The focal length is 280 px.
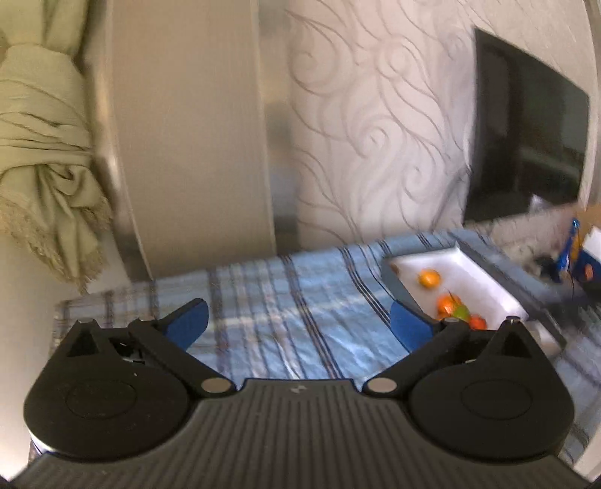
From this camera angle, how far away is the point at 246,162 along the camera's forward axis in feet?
1.669

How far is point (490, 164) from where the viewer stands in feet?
1.966

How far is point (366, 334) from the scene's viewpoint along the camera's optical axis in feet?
1.149

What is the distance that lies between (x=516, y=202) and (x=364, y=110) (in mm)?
580

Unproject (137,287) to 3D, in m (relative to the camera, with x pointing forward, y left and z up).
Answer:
(0.406, 0.270, -0.084)

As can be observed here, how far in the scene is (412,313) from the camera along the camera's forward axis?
0.112m

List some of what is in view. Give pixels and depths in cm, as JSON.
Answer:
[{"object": "fruit box", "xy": [485, 278], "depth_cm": 40.3}, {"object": "plaid-covered desk", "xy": [286, 301], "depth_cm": 42.2}]

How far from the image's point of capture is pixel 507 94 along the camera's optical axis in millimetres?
519

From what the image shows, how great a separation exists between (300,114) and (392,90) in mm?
226

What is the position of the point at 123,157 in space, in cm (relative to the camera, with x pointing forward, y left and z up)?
(44.0, 33.3, 14.9)

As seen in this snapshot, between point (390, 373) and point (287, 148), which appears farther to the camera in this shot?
point (287, 148)

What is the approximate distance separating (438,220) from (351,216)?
11.17 inches

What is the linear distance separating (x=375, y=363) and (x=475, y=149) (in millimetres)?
564

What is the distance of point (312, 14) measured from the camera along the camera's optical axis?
445mm

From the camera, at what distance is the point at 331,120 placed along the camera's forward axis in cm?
55.9

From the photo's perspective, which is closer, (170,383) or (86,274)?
(170,383)

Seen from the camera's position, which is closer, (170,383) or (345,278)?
(170,383)

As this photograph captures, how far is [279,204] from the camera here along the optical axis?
21.53 inches
